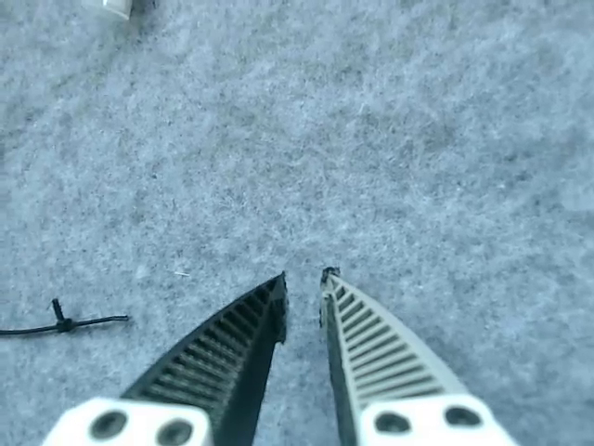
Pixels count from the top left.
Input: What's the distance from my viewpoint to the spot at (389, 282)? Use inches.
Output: 5.0
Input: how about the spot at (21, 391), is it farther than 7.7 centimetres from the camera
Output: Yes.
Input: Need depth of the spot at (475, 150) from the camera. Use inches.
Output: 4.7
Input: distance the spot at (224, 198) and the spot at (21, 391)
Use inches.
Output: 5.2
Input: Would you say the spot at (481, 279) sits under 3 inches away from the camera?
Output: No.
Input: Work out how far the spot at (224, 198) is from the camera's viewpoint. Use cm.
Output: 14.9
